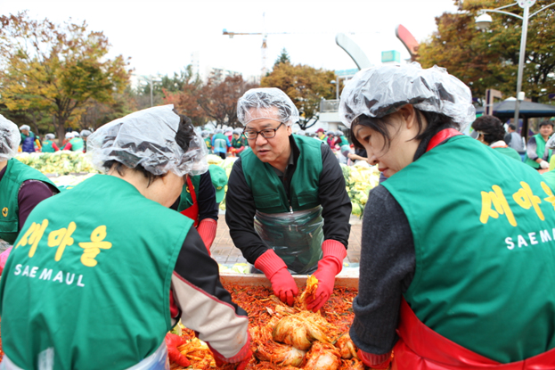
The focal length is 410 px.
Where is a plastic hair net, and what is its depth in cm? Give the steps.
Pixel: (405, 91)
Opposite edges: (341, 93), (471, 94)
Span in pixels = sqrt((471 - 341)^2 + (94 - 93)^2) = 130 px
Actual span ≈ 28.7 cm
Depth = focal length * actual span / span in pixels = 410 * 28.7 / 130 = 90.5 cm
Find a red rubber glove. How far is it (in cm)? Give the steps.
Pixel: (327, 273)
Opposite edges: (314, 311), (337, 241)
Span in pixels = sqrt((337 - 314)^2 + (311 - 241)^2) = 74 px
Actual span ≈ 24.7 cm
Depth = focal length * actual span / span in pixels = 410 * 24.7 / 74 = 136.9 cm
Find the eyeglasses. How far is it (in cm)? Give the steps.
Pixel: (264, 133)
Opposite edges: (245, 135), (282, 124)
Span in pixels = sqrt((282 - 245)^2 + (135 - 124)^2) = 39 px
Actual span ≈ 14.2 cm
Depth = focal length * actual span / span in pixels = 410 * 14.2 / 39 = 149.3 cm
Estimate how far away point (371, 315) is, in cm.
88.8
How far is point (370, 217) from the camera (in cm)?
84.0
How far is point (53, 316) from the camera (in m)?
0.81
